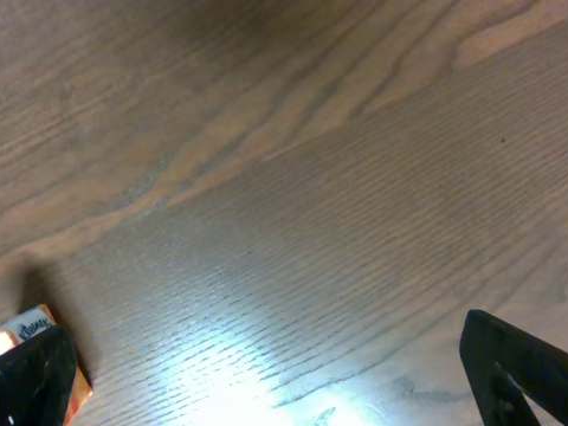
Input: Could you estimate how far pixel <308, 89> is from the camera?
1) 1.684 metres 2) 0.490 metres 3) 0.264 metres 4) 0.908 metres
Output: 3
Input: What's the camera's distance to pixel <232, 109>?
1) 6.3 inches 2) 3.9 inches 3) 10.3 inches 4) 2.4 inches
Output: 3
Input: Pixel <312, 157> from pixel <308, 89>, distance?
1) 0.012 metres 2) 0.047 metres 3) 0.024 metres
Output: 2
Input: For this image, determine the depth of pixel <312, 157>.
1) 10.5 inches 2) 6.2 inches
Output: 1
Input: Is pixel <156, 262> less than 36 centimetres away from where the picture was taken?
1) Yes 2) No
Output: 1
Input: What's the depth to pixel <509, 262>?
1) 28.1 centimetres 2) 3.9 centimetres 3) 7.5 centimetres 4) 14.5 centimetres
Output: 1
